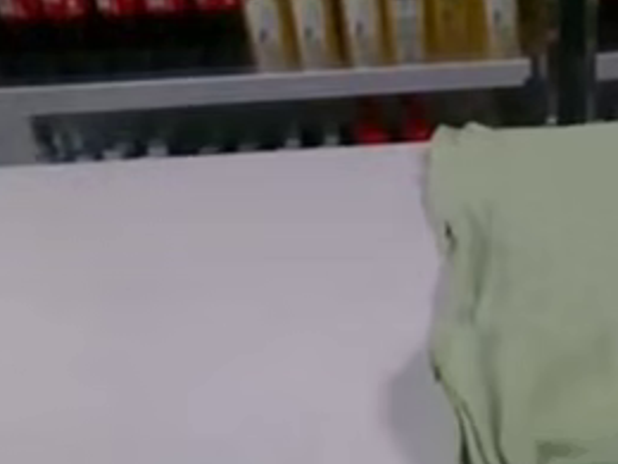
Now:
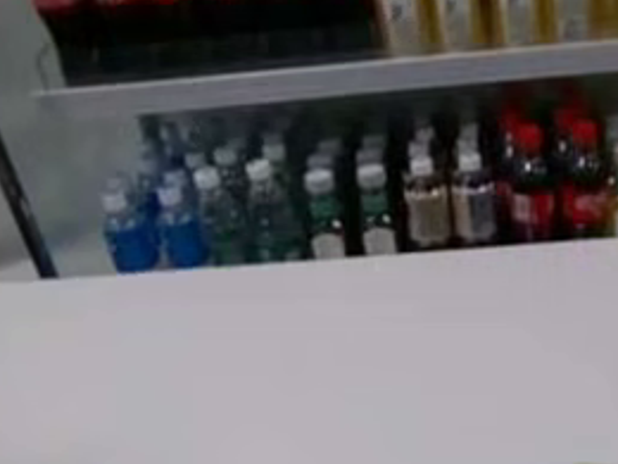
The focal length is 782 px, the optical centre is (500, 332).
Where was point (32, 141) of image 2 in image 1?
out of view
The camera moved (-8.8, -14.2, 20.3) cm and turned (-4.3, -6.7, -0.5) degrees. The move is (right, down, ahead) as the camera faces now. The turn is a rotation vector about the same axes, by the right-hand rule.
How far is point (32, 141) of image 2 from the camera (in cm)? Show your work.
Same point in image 1: out of view, so can't triangulate
Depth ≈ 101.9 cm
